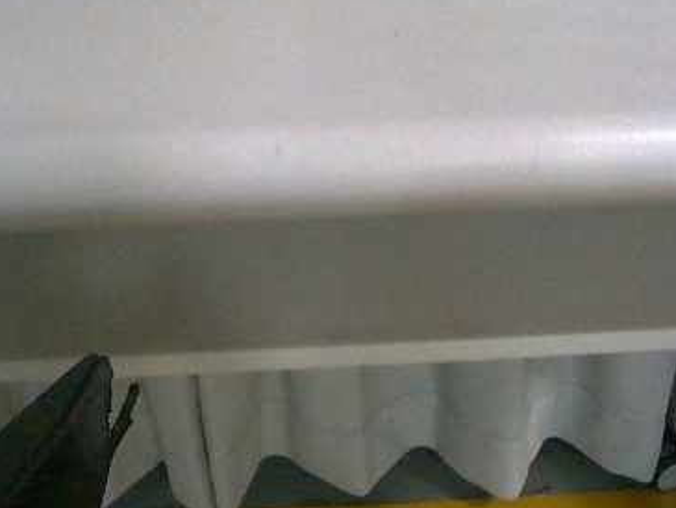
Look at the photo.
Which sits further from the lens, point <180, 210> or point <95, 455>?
Point <180, 210>
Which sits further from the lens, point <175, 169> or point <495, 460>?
Point <495, 460>
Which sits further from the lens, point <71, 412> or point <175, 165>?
Point <175, 165>
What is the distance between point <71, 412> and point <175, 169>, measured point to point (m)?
Approximately 0.154 meters
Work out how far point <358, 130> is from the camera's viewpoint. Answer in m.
Approximately 0.236 meters
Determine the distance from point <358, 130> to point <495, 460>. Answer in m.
Approximately 0.691 meters
